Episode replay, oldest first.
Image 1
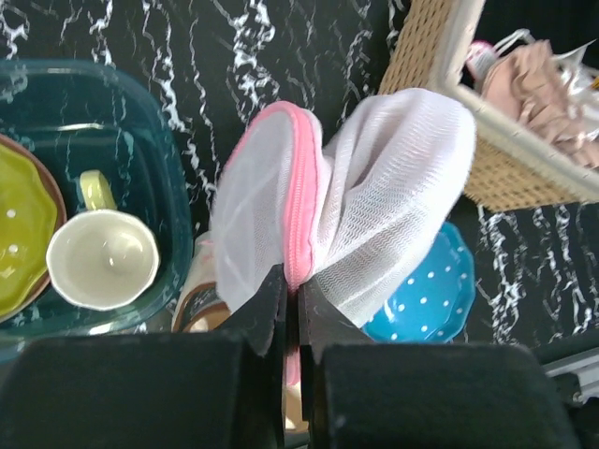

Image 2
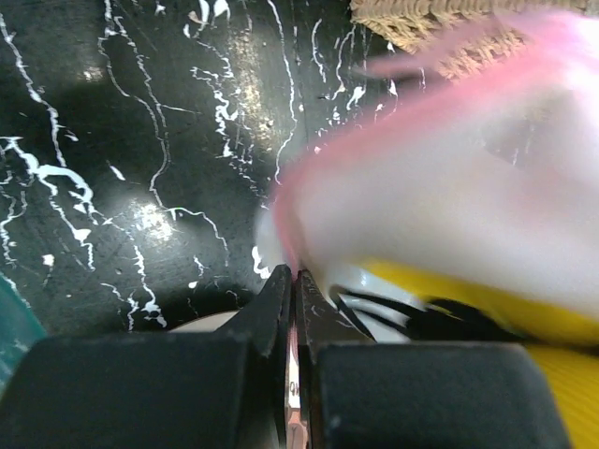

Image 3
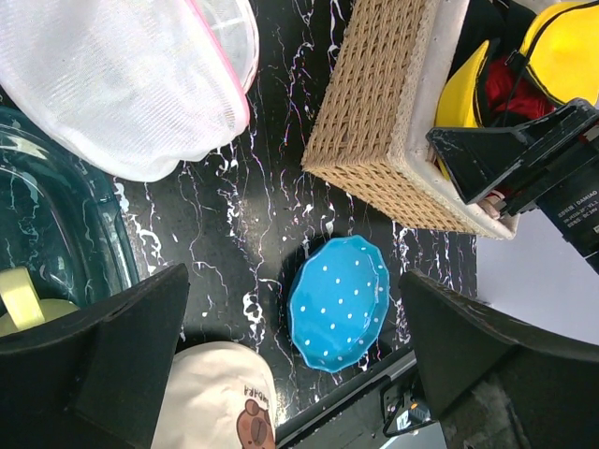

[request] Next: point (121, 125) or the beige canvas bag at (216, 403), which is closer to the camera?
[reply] point (121, 125)
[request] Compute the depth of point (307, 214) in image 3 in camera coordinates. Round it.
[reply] about 50 centimeters
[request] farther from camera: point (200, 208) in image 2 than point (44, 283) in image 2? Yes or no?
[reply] yes
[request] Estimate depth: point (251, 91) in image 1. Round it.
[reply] about 46 centimeters
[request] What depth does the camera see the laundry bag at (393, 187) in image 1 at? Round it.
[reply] about 14 centimeters
